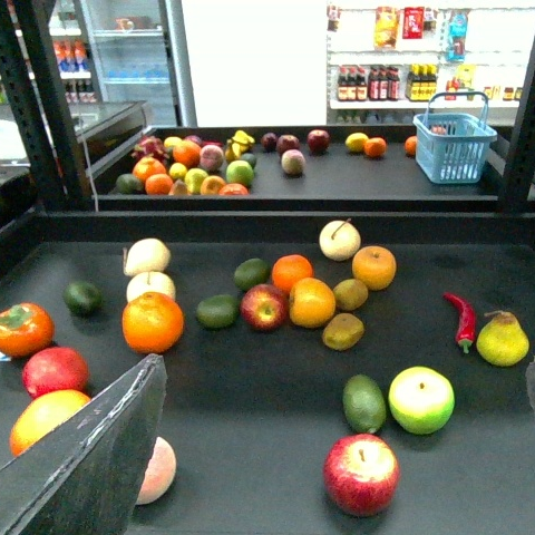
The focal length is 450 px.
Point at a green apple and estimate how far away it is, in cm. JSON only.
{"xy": [421, 400], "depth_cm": 56.6}
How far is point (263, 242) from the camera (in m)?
1.06
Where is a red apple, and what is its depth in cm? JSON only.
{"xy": [362, 472], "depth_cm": 47.3}
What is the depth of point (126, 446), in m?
0.08
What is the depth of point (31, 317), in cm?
70.5
